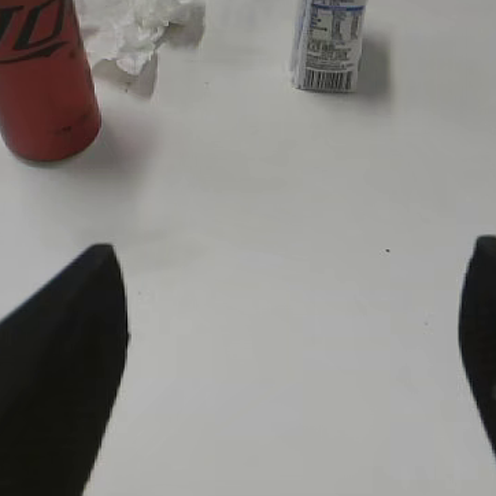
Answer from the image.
To tow the milk further from the centre of the photo, which side of it should the rope be tied to, left or right?
Answer:
right
Suppose the milk gets nudged to the left in the picture; would it end up more centred?
Answer:
yes
